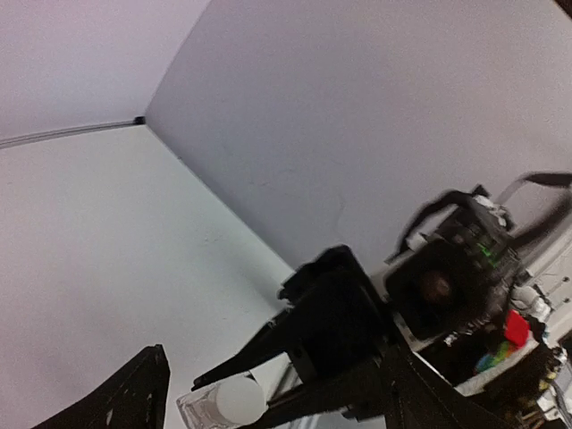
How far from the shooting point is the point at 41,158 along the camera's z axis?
0.495m

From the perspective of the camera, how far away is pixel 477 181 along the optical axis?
59.2cm

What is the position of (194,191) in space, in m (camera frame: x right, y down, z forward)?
(-0.215, -0.044, 0.759)

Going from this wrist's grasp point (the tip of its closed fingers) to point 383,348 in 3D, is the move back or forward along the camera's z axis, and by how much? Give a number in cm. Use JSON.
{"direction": "forward", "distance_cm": 4.4}

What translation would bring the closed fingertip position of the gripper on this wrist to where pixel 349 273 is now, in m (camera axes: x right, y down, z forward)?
(0.039, -0.017, 0.067)

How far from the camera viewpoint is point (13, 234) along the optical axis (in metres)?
0.361

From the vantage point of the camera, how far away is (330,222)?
29.47 inches

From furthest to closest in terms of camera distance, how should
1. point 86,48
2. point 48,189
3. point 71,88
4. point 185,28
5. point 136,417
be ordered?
point 185,28, point 71,88, point 86,48, point 48,189, point 136,417

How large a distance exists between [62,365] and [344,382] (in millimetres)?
382

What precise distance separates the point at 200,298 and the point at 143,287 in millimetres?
111

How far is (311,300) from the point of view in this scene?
0.145 m

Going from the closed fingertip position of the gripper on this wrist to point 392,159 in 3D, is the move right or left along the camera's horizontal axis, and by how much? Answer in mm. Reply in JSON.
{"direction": "right", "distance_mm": 260}

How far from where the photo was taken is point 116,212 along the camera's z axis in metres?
0.549

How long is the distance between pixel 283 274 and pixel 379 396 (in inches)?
24.69

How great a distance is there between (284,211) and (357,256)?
0.715 ft

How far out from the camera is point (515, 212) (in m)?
0.572

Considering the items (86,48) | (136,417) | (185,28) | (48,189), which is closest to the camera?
(136,417)

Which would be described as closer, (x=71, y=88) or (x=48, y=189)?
(x=48, y=189)

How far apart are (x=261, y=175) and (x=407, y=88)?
0.418m

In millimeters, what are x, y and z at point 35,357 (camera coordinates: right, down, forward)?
(-317, 193, 275)

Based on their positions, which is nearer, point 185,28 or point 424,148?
point 424,148

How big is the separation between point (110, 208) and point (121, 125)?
363 mm

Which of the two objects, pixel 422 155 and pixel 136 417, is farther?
pixel 422 155

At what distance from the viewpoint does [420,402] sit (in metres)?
0.066

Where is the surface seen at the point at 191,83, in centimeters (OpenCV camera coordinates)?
(-24.4, -35.3, 78.6)

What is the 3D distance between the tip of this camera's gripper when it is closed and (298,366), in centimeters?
9.0

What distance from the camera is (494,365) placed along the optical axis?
1.004m
